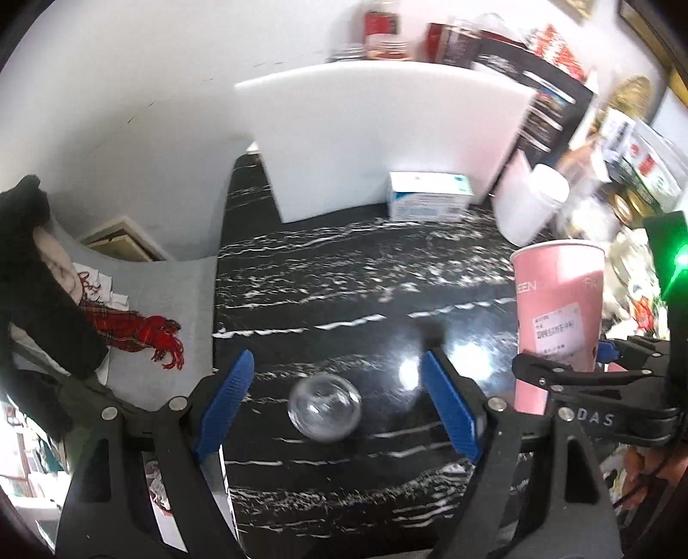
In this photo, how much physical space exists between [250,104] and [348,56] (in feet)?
0.587

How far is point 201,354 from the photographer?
629mm

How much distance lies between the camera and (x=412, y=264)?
37.7 cm

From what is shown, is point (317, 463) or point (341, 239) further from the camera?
point (341, 239)

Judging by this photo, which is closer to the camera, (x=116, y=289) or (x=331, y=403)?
(x=331, y=403)

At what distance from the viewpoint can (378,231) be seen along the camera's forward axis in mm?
405

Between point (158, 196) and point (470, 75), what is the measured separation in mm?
749

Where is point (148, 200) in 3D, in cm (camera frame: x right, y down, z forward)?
(-54.0, -21.3, 58.6)

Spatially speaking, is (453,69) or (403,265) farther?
(403,265)

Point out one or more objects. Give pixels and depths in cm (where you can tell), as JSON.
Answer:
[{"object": "white container", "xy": [531, 207], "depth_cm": 30.2}, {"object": "white board", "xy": [387, 138], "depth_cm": 30.2}, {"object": "clear bottle", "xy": [325, 413]}, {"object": "blue-white box", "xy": [428, 202], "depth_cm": 36.4}]

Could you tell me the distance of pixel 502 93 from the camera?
0.207 meters

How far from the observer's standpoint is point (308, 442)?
285mm

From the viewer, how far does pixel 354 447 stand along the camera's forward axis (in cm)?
27.9

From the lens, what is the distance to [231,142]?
0.494 meters

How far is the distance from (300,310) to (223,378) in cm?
27.2

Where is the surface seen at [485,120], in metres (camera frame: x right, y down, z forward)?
(0.185, -0.195, 0.253)

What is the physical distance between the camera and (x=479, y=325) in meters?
0.330

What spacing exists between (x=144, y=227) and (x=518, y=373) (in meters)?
0.954
